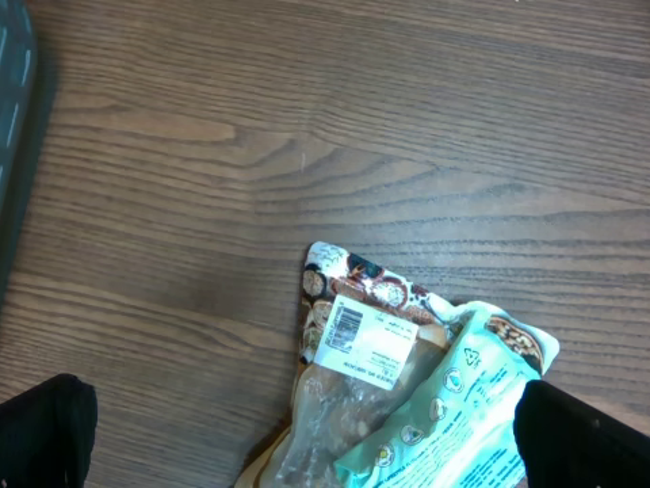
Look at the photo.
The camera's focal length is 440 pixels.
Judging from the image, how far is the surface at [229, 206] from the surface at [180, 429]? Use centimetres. approx 14.4 cm
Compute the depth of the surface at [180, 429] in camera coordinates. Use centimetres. 27.0 cm or so.
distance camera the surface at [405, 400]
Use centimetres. About 24.2 cm.
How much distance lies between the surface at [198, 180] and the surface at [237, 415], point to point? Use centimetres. Roughly 15.1 cm in a straight line.
